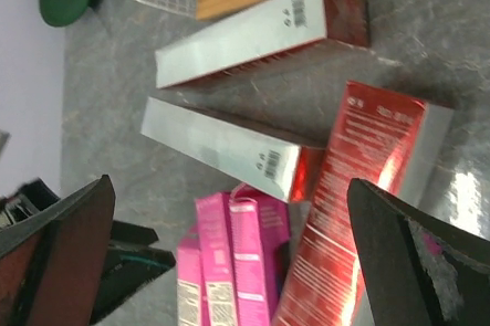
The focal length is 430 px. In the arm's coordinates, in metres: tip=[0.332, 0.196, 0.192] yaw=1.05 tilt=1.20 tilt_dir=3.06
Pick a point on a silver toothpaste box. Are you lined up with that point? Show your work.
Silver toothpaste box: pixel (263, 156)
Going straight down, the gripper lands at: (445, 187)
Gap right in the picture ≈ -0.096 m
Gap up in the picture ≈ 0.023 m
Picture right, in the arm's axes = (cos(yaw), sin(yaw)) = (cos(1.05), sin(1.05)) = (0.498, 0.867)
Picture up, in the arm's axes = (-sin(yaw), cos(yaw)) = (-0.867, 0.498)
Move = gap right × picture right + gap up × picture up = -0.096 × (0.498, 0.867) + 0.023 × (-0.867, 0.498) = (-0.068, -0.072) m
Target = tip + move = (0.332, 0.196) + (-0.068, -0.072) = (0.264, 0.124) m
Length of the move = √((-0.068)² + (-0.072)²) = 0.099 m
Lined up (within 0.02 m)? 0.099 ≥ 0.02, so no
